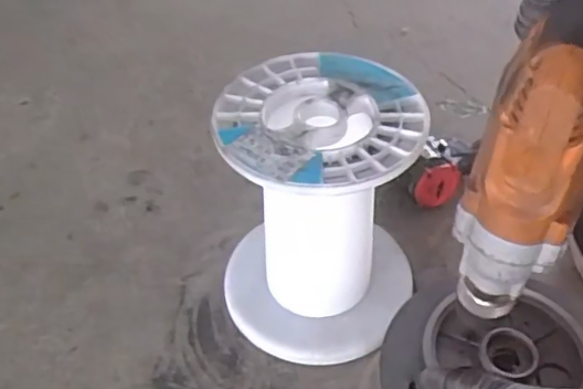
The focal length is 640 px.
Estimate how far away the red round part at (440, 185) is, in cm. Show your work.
Opposite edges: (414, 185), (459, 184)
True span ≈ 5.1 cm
Apparent span = √((459 − 414)² + (185 − 184)²) = 45 px
Depth = focal length × true span / apparent span = 640 × 5.1 / 45 = 72.5 cm
